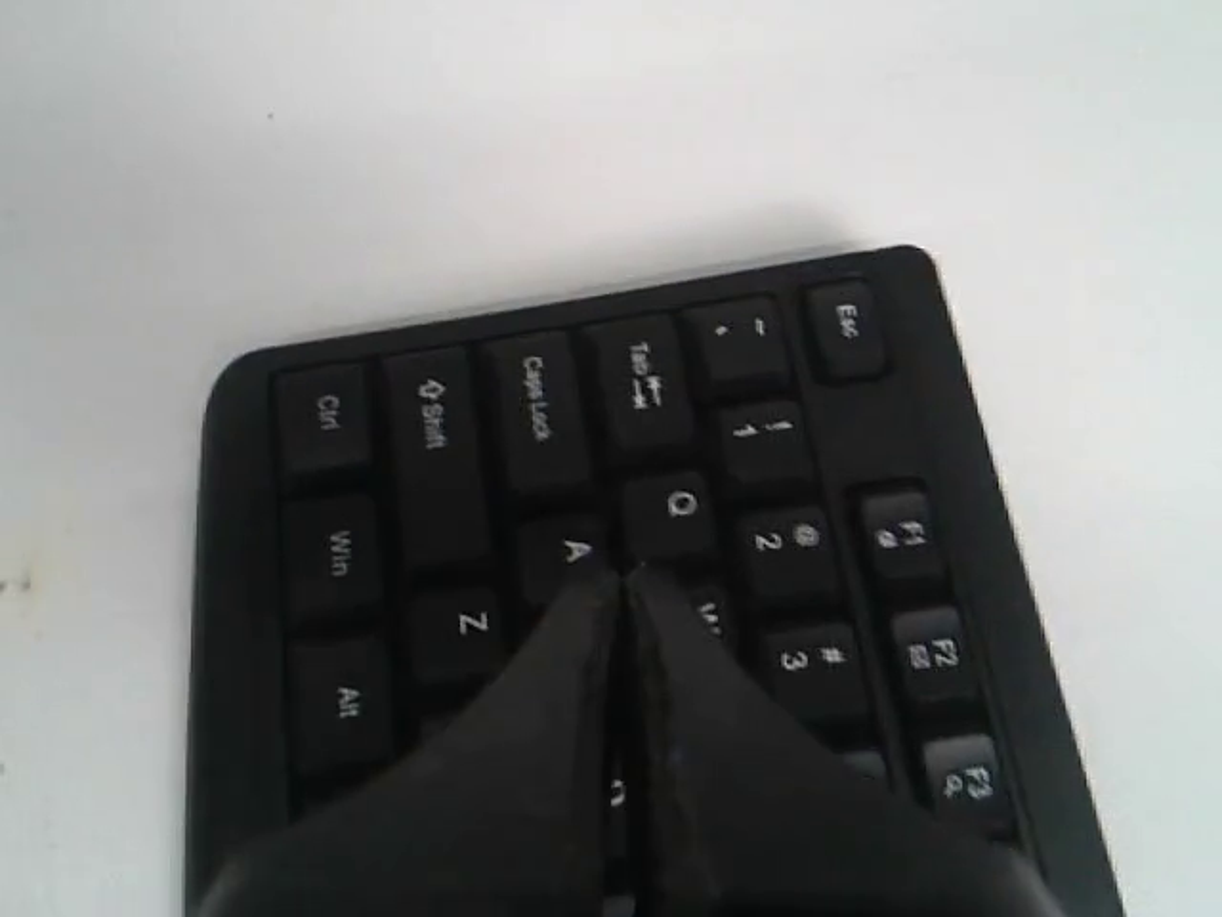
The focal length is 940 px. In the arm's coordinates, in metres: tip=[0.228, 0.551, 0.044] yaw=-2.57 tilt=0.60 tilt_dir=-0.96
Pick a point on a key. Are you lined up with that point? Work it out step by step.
Key: at (434, 440)
Where the gripper would land if it went straight down: (618, 676)
Error right in the picture ≈ -0.033 m
Error up in the picture ≈ 0.040 m
Picture right, in the arm's axes = (cos(yaw), sin(yaw)) = (cos(-2.57), sin(-2.57)) = (-0.841, -0.541)
Picture up, in the arm's axes = (-sin(yaw), cos(yaw)) = (0.541, -0.841)
Move = error right · picture right + error up · picture up = -0.033 · (-0.841, -0.541) + 0.040 · (0.541, -0.841) = (0.049, -0.016) m
Goal = tip + move = (0.228, 0.551) + (0.049, -0.016) = (0.277, 0.535) m
Length of the move = √(0.049² + (-0.016)²) = 0.052 m
Lined up (within 0.02 m)? 0.052 ≥ 0.02, so no
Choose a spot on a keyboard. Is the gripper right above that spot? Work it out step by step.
Keyboard: at (760, 430)
Where the gripper would land if it went straight down: (618, 676)
Error right in the picture ≈ 0.024 m
Error up in the picture ≈ 0.041 m
Picture right, in the arm's axes = (cos(yaw), sin(yaw)) = (cos(-2.57), sin(-2.57)) = (-0.841, -0.541)
Picture up, in the arm's axes = (-sin(yaw), cos(yaw)) = (0.541, -0.841)
Move = error right · picture right + error up · picture up = 0.024 · (-0.841, -0.541) + 0.041 · (0.541, -0.841) = (0.002, -0.047) m
Goal = tip + move = (0.228, 0.551) + (0.002, -0.047) = (0.230, 0.504) m
Length of the move = √(0.002² + (-0.047)²) = 0.047 m
Lined up (within 0.02 m)? 0.047 ≥ 0.02, so no
